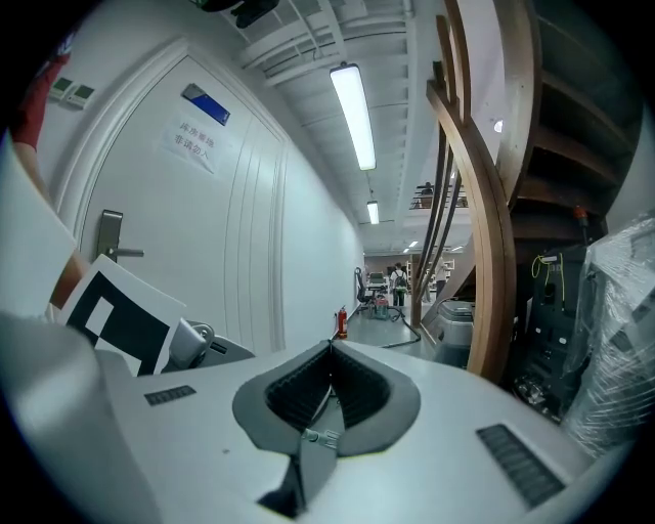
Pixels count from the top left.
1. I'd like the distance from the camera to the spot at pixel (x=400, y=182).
109.7 in
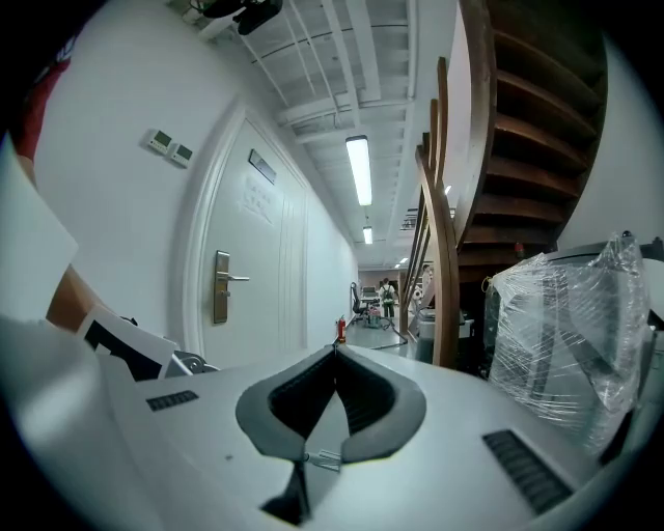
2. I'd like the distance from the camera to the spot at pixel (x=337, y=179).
99.5 in
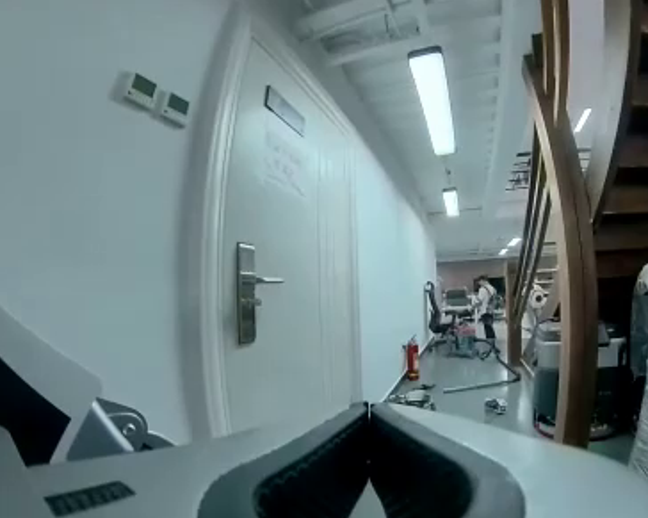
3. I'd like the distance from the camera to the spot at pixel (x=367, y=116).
97.9 in
